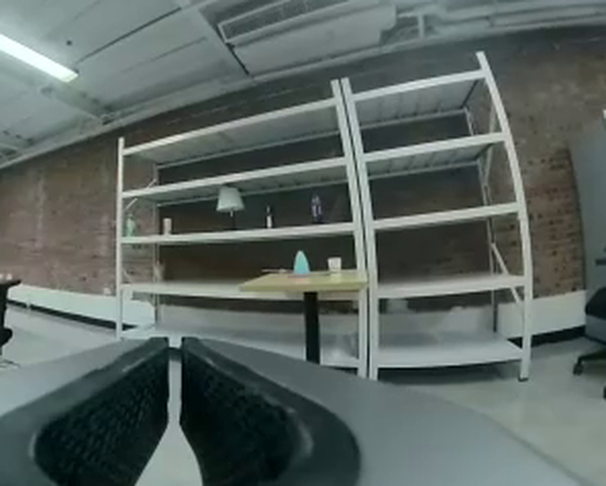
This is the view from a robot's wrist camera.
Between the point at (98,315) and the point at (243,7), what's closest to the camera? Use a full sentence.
Depth-wise, of the point at (98,315) and the point at (243,7), the nearer is the point at (243,7).
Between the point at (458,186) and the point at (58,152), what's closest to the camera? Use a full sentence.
Depth-wise, of the point at (458,186) and the point at (58,152), the nearer is the point at (458,186).
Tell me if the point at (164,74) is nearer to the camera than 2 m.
No
